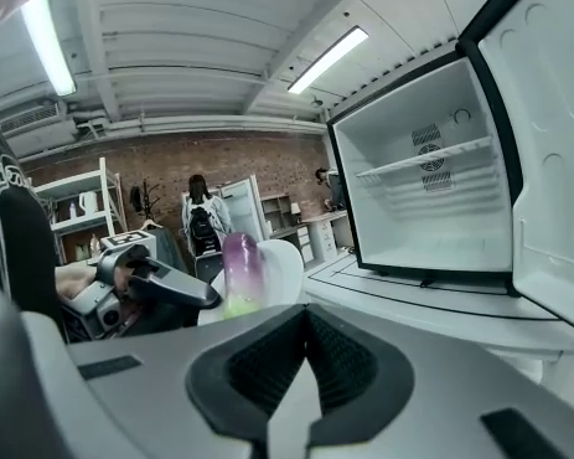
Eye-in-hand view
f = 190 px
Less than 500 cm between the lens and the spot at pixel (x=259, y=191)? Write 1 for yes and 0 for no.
1

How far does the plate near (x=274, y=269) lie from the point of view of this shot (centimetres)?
19.8 cm

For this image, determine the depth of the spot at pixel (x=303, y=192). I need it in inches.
143.3 in

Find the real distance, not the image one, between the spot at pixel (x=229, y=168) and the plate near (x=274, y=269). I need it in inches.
120.2 in

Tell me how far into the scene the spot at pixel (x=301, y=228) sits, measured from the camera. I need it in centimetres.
312.2 cm

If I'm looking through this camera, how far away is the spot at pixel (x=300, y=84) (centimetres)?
199.3 cm

